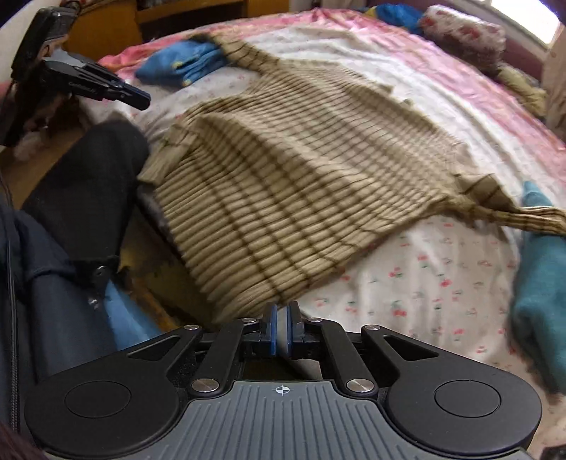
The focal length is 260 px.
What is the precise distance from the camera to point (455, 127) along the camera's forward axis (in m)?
0.435

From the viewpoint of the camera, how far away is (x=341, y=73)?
0.445 meters

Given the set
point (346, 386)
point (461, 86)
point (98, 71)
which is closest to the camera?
point (346, 386)

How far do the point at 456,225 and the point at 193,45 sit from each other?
612 millimetres

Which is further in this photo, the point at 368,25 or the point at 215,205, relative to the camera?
the point at 368,25

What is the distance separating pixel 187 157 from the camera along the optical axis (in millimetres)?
323

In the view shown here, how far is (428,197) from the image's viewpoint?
0.979ft

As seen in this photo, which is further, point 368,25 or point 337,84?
point 368,25

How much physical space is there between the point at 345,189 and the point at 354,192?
12 mm

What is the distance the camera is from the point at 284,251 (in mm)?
257

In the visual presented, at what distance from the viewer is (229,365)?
0.211 feet

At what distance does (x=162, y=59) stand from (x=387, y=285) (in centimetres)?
57.7

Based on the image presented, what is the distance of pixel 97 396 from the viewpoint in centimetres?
4.3

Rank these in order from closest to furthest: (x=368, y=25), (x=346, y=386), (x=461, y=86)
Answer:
(x=346, y=386), (x=461, y=86), (x=368, y=25)

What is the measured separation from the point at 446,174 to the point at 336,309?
26.1 centimetres

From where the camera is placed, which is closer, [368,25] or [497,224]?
[497,224]

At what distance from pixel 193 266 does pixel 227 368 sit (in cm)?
20.8

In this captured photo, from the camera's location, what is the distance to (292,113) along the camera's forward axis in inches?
14.64

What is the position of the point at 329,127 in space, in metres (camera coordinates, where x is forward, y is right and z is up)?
(0.363, 0.068, 0.172)

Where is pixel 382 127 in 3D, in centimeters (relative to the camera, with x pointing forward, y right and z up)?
(37.2, 15.7, 18.5)

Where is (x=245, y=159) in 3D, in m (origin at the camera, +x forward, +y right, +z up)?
(0.315, -0.048, 0.104)

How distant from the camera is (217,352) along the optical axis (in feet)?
0.233

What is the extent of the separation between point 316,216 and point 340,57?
0.522m
